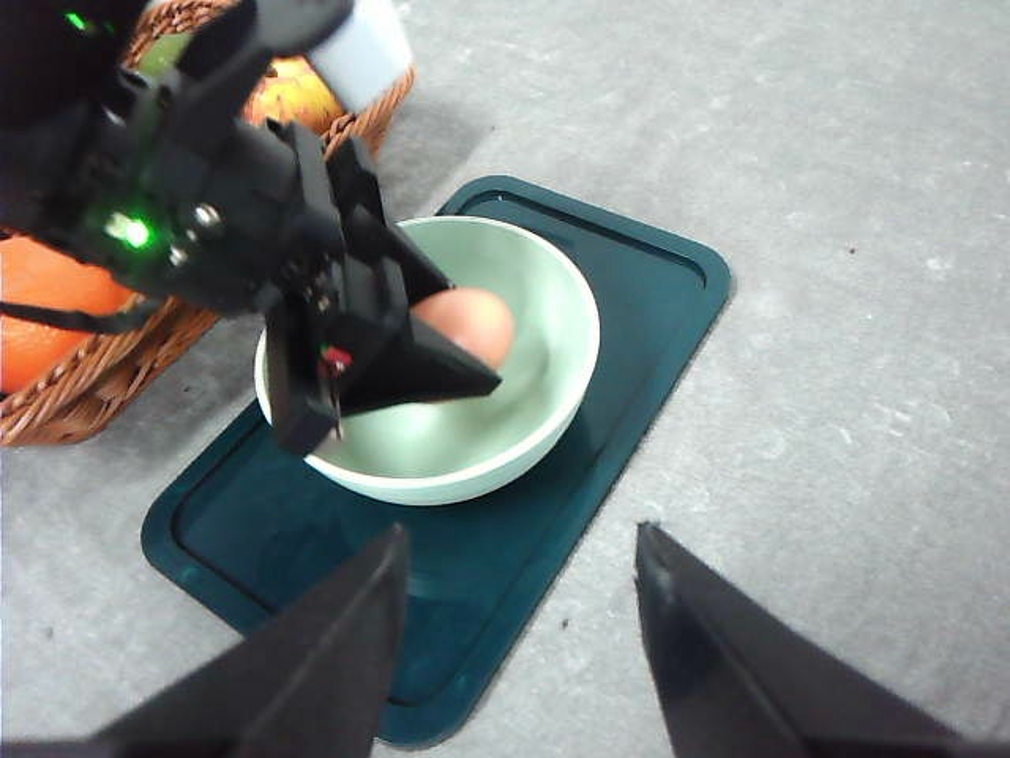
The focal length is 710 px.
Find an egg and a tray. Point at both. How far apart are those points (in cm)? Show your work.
Egg: at (471, 316), depth ≈ 28.0 cm
Tray: at (250, 528), depth ≈ 30.2 cm
Difference across the image ≈ 12.9 cm
Depth difference = 30.2 − 28.0 = 2.2 cm
Distance = √(difference across the image² + depth difference²) = √(12.9² + 2.2²) = 13.1 cm
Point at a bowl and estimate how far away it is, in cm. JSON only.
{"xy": [415, 454], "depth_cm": 31.0}
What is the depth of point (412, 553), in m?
0.290
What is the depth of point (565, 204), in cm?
39.4
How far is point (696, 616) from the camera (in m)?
0.090
